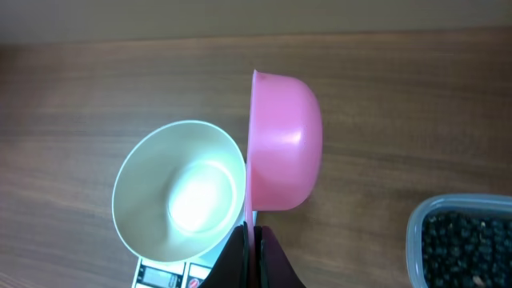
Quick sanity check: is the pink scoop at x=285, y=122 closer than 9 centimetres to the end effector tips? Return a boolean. true
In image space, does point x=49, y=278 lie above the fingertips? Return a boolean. false
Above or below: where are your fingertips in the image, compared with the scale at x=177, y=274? above
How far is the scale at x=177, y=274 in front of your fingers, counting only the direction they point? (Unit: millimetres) 163 millimetres
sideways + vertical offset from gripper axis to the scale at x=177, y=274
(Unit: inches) left: 4.0 inches, then down: 8.9 inches
